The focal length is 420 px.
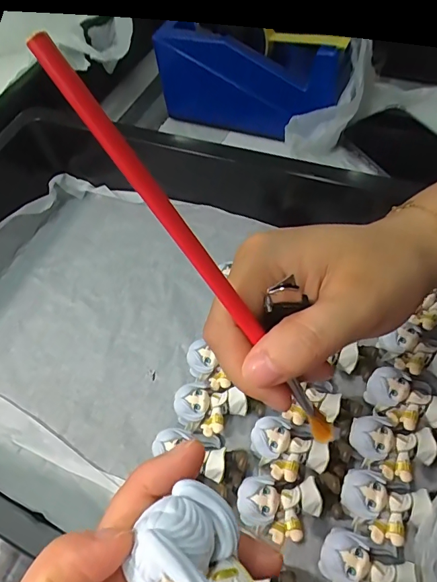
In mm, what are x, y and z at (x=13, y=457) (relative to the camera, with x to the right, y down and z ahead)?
(-147, 120, 305)

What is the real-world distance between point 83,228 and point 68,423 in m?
0.192

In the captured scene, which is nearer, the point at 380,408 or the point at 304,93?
the point at 380,408

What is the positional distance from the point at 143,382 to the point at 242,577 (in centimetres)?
22.0

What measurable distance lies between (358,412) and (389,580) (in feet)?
0.303

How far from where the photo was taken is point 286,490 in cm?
25.9

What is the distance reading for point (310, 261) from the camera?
0.515ft

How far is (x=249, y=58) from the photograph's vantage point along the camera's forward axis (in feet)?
1.294

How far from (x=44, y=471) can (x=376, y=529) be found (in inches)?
8.71

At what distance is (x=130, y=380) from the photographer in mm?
331

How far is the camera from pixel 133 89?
513mm

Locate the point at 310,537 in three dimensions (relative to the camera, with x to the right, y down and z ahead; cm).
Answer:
(5.7, 15.2, 26.0)

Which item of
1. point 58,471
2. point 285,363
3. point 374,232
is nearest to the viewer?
point 285,363

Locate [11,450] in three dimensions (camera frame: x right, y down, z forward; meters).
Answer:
(-0.150, 0.116, 0.308)

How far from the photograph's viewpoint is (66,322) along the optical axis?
368 millimetres

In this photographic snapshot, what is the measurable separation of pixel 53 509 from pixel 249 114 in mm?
392

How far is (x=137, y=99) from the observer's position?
0.517 m

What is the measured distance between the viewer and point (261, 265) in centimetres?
15.6

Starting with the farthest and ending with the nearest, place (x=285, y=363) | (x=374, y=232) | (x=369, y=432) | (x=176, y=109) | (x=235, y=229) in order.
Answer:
(x=176, y=109), (x=235, y=229), (x=369, y=432), (x=374, y=232), (x=285, y=363)

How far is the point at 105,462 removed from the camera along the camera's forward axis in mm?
300

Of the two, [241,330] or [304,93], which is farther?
[304,93]

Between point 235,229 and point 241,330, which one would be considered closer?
point 241,330

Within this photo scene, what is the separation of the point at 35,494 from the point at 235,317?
0.230 m
